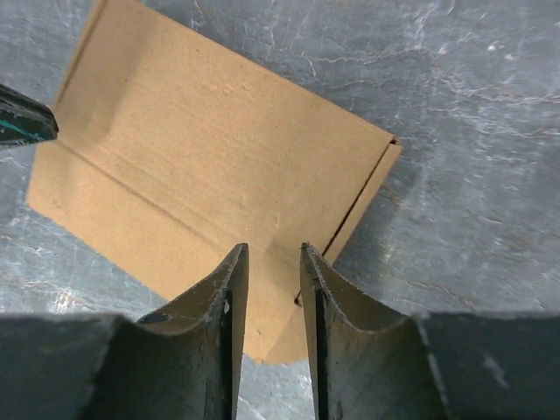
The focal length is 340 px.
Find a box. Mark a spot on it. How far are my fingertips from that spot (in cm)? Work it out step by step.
Where the fingertips would meet: pixel (273, 252), depth ≈ 14.9 cm
Box: pixel (189, 153), depth ≈ 17.7 cm
Forward = object depth − fingertip depth = 17.7 − 14.9 = 2.8 cm
Right of the fingertips ≈ -4.4 cm
Down from the fingertips ≈ -4.8 cm
Straight-line distance = √(forward² + right² + down²) = √(2.8² + (-4.4)² + (-4.8)²) = 7.1 cm
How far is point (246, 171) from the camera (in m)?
0.171
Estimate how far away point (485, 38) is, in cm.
19.1
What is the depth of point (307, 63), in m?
0.213
